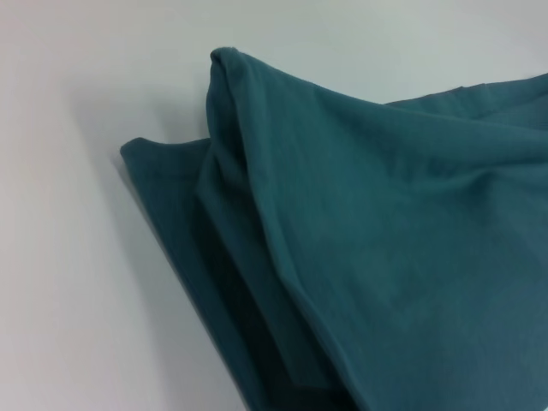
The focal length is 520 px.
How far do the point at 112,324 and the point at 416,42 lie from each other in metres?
0.417

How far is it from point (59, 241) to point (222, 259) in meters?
0.075

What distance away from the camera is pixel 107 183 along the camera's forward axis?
261 millimetres

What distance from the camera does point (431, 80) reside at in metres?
0.479

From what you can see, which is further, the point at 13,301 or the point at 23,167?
the point at 23,167

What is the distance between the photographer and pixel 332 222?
0.307 metres

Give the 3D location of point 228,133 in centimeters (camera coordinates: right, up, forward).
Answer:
(-2.2, 4.2, 29.0)

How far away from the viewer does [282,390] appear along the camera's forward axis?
0.778 feet

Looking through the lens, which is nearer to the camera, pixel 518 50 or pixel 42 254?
pixel 42 254

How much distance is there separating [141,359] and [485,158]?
29.1 cm

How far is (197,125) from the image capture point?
31.4cm

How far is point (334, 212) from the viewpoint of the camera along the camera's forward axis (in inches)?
12.23

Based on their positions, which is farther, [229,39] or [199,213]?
[229,39]

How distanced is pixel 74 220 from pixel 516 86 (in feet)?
1.512

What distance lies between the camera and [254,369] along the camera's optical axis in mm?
237

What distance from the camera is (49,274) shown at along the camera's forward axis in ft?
0.734

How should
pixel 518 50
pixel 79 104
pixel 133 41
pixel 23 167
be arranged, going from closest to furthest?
pixel 23 167 < pixel 79 104 < pixel 133 41 < pixel 518 50

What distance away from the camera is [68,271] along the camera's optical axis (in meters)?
0.228

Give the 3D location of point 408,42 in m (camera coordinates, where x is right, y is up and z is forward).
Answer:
(0.134, 0.160, 0.505)

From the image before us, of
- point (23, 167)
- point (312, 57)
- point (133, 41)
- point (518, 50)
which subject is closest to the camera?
point (23, 167)

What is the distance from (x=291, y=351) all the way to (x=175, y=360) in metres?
0.054

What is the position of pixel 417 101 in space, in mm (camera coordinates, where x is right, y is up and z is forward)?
(123, 89, 433)

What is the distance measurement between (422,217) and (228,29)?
195mm
